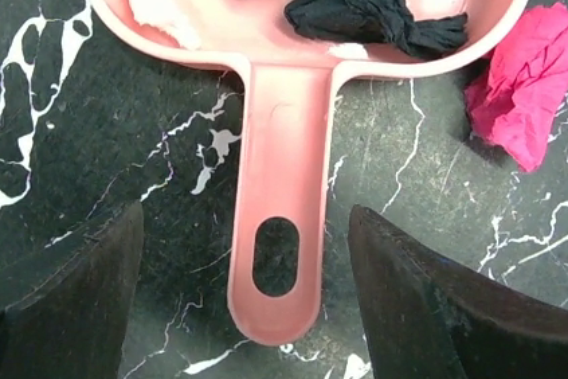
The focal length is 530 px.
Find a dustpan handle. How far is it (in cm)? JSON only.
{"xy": [289, 100], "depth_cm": 15.5}
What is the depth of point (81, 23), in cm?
19.2
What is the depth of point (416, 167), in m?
0.191
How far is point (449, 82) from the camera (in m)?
0.189
